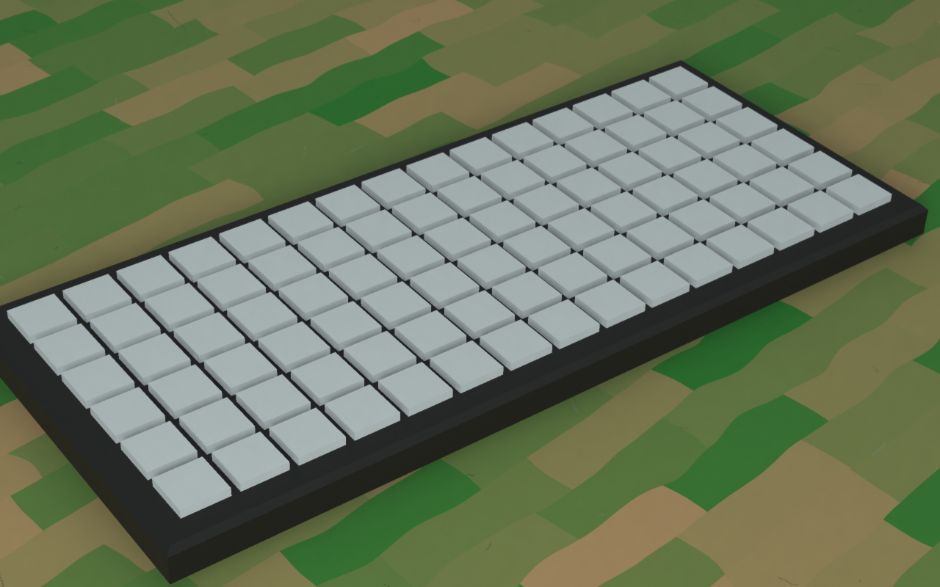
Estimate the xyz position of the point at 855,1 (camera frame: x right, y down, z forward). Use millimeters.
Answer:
(169, -128, 784)

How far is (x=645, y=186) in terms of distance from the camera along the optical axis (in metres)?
0.627

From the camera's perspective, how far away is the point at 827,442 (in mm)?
544

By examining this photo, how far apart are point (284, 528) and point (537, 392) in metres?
0.091

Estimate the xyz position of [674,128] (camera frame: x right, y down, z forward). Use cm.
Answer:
(7.5, -6.1, 65.9)

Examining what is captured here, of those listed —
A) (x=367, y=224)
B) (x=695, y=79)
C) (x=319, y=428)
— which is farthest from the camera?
(x=695, y=79)

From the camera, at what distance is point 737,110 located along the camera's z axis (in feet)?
2.217

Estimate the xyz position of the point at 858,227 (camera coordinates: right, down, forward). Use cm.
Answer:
(13.3, -2.3, 61.4)

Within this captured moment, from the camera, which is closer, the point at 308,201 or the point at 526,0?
the point at 308,201

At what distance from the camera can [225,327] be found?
55.5 cm

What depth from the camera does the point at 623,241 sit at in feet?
1.965

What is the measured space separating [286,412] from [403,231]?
10.1cm

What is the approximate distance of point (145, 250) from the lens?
617mm

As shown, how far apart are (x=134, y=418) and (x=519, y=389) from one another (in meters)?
0.114

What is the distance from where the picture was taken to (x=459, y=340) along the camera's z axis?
554 mm

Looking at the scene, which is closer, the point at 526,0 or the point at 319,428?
the point at 319,428

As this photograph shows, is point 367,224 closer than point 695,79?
Yes

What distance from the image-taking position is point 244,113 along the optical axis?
0.694 m

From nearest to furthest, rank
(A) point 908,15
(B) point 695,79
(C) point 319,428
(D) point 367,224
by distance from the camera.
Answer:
(C) point 319,428 < (D) point 367,224 < (B) point 695,79 < (A) point 908,15

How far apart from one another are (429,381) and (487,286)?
5.5 cm

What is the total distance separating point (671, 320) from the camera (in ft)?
1.869

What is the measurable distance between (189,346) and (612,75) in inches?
9.89
